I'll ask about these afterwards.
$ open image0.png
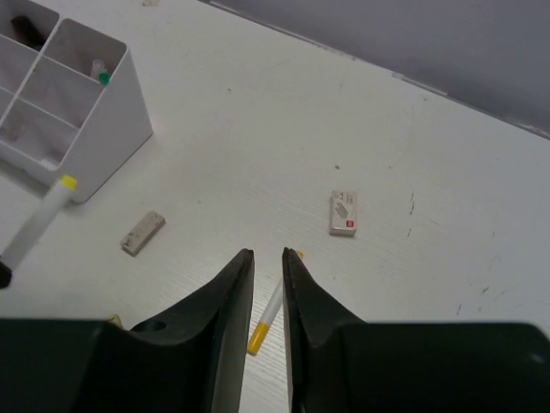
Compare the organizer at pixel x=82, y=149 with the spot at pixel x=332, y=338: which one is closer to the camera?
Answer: the spot at pixel x=332, y=338
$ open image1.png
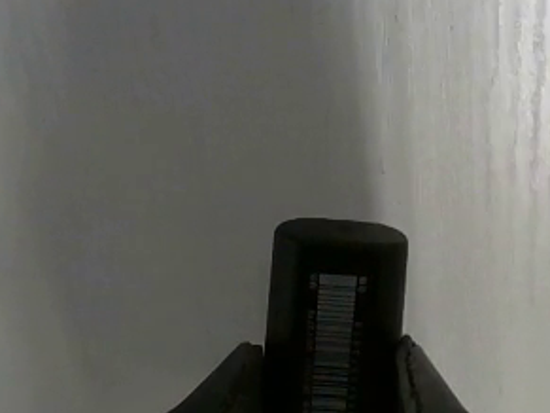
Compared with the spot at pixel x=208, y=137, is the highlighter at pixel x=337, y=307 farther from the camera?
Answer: nope
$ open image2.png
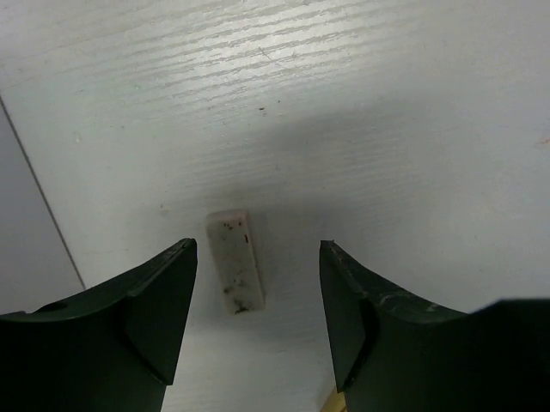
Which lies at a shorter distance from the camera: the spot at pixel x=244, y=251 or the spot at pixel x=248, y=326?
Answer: the spot at pixel x=244, y=251
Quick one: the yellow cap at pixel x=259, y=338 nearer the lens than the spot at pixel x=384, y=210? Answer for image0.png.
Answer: yep
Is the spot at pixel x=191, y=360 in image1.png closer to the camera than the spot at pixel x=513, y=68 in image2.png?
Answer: nope
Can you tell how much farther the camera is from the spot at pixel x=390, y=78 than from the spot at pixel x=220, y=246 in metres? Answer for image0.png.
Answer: 0.167m
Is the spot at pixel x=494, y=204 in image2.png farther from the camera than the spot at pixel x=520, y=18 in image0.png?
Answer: nope
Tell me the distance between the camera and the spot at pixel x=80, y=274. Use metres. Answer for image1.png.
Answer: 0.181m
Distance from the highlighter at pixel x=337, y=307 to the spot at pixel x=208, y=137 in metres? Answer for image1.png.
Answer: 0.054m
